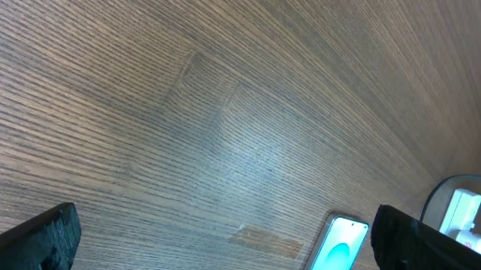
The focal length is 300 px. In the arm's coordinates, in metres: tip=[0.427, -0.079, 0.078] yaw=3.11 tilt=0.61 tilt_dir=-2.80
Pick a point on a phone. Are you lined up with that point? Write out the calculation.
Phone: pixel (337, 247)
Going straight down, the gripper lands at: (139, 138)
Offset right in the image ≈ 0.183 m
Offset up in the image ≈ -0.143 m
Image right, in the arm's axes = (cos(yaw), sin(yaw)) = (cos(3.11), sin(3.11)) = (-1.000, 0.032)
Image up, in the arm's axes = (-sin(yaw), cos(yaw)) = (-0.032, -1.000)
Move = offset right * image right + offset up * image up = 0.183 * (-1.000, 0.032) + (-0.143) * (-0.032, -1.000) = (-0.178, 0.149) m
New position = tip + move = (0.427, -0.079) + (-0.178, 0.149) = (0.249, 0.070) m
Distance to move = sqrt((-0.178)^2 + 0.149^2) = 0.232 m
Lined up (within 0.02 m)? 0.232 >= 0.02, so no
